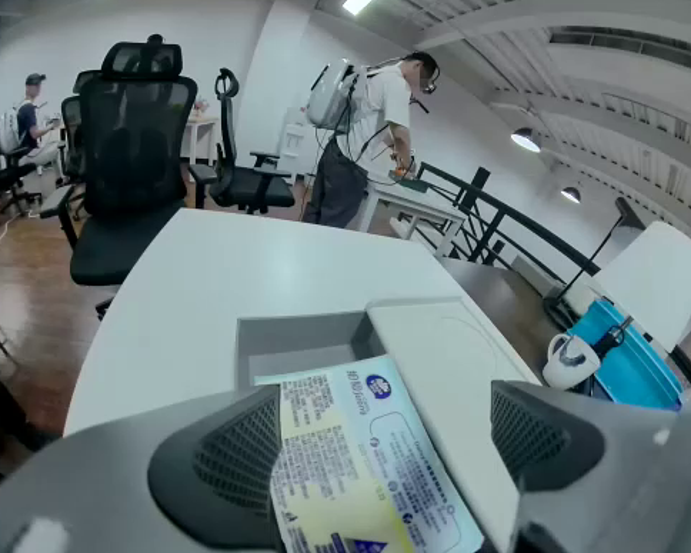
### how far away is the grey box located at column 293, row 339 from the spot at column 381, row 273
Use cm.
Close to 25.0 cm.

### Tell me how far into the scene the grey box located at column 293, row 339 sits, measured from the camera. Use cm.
21.1 cm from the camera.

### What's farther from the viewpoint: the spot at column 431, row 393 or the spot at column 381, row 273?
The spot at column 381, row 273 is deeper.

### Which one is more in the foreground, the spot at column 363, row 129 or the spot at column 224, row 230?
The spot at column 224, row 230 is closer.

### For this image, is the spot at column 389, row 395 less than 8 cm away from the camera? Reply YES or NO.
NO

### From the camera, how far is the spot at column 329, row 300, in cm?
Depth: 31.5 cm.

